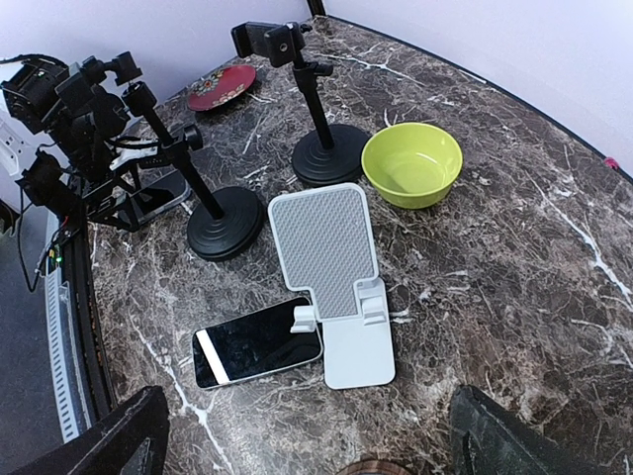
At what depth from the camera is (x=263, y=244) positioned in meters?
0.413

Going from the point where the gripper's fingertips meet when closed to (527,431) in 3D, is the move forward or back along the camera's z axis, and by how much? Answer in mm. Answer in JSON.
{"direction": "back", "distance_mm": 33}

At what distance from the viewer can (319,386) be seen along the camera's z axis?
30.6 centimetres

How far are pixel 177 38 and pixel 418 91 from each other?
1.899 ft

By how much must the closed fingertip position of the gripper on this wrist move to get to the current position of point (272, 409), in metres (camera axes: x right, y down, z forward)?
(-0.034, 0.116, 0.212)

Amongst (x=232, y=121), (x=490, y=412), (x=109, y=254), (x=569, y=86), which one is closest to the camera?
(x=490, y=412)

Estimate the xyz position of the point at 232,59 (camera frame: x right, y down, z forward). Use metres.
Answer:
(-0.181, -0.436, 0.738)

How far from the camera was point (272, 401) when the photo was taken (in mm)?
309

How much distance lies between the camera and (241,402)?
1.038 feet

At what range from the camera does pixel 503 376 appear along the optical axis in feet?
0.849

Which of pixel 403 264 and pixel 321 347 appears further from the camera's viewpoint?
pixel 403 264

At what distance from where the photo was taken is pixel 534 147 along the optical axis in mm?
373

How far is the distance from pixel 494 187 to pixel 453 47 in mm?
322

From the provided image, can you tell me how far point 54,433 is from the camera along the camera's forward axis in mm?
340

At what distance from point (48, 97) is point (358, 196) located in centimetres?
39.6

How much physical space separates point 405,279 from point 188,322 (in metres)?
0.255

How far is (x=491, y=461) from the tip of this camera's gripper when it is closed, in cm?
5.6

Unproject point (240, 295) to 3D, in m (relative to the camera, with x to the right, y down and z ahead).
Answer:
(-0.076, 0.065, 0.384)

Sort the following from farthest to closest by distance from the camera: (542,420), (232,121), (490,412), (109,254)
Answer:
(232,121)
(109,254)
(542,420)
(490,412)

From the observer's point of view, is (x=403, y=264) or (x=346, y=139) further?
(x=346, y=139)

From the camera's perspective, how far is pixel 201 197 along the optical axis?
394 millimetres

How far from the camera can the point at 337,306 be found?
23.8 cm

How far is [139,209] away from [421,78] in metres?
0.515

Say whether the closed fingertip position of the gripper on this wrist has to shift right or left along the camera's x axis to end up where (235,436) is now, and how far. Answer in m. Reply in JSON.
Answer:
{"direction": "left", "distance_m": 0.072}

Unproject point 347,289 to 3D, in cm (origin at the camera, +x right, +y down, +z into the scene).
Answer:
(2.8, 3.5, 23.3)

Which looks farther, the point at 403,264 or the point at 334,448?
the point at 403,264

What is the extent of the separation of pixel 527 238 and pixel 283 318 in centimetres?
27.9
